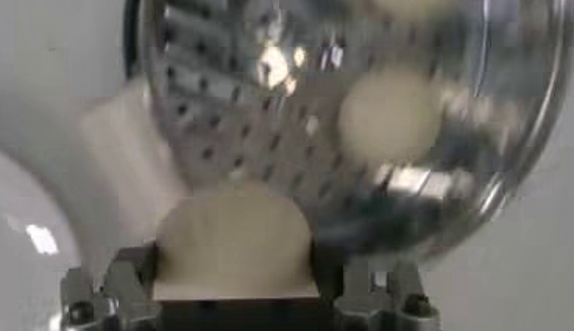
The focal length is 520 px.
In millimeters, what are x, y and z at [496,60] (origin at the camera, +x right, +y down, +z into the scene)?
(160, -82, 416)

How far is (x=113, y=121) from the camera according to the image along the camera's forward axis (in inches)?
11.23

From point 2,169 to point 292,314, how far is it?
1.194ft

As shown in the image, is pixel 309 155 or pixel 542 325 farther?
pixel 542 325

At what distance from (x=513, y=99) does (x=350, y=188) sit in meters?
0.135

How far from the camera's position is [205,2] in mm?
340

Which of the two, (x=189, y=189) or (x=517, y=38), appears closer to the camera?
(x=189, y=189)

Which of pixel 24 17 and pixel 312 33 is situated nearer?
pixel 312 33

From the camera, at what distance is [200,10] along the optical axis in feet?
1.113

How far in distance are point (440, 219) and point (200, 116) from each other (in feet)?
0.590

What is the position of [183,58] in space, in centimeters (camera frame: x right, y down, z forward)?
(-7.1, -7.3, 34.1)

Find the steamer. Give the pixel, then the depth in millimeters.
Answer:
(234, 21), 350 millimeters

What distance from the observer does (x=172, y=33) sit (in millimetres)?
335

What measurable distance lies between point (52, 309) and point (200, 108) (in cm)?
27.2

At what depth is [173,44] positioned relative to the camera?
33.7 cm

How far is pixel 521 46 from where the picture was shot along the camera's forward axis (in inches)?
15.73

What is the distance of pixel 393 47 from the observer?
15.74 inches

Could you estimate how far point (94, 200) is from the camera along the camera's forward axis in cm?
48.0
